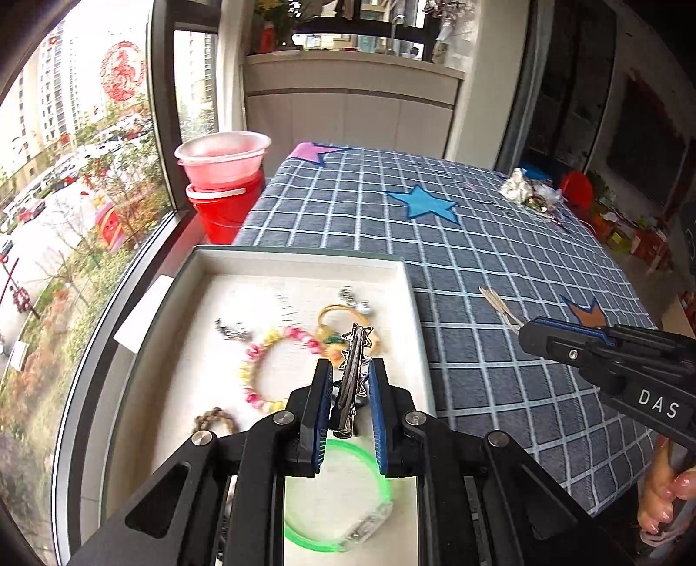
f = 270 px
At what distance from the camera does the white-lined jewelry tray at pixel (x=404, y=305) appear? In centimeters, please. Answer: 22.8
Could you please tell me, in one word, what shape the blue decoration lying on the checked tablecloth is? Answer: Star
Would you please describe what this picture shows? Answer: A gripper holds a shiny silver hair clip above a shallow tray of bracelets and other accessories, beside a window and a table covered with a dark checked cloth.
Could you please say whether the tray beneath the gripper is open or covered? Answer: The tray is open, with its contents in view.
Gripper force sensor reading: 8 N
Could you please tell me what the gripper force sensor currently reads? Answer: The gripper force sensor reads 8 N.
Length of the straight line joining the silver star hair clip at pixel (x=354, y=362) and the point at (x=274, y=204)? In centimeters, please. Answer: 30.3
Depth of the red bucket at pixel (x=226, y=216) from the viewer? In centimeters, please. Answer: 95.4
